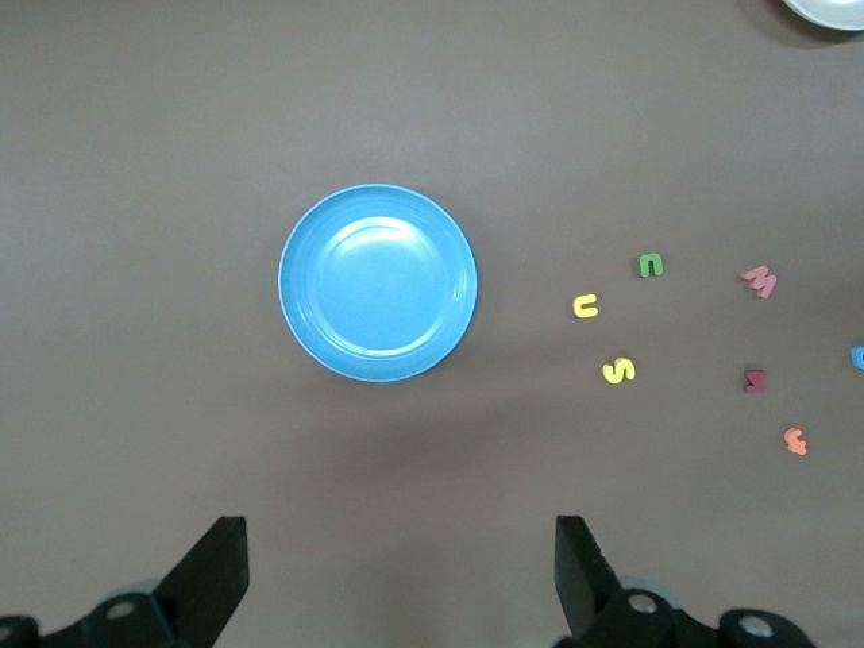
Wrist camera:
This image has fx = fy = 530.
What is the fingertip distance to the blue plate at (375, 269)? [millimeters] That's about 396 millimeters.
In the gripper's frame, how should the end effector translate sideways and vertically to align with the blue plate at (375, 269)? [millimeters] Move the gripper 52 millimeters left and 91 millimeters up.
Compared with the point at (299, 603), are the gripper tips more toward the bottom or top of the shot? The gripper tips are closer to the top edge than the point at (299, 603).
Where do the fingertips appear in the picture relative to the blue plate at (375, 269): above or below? In the picture, the fingertips are below the blue plate at (375, 269).
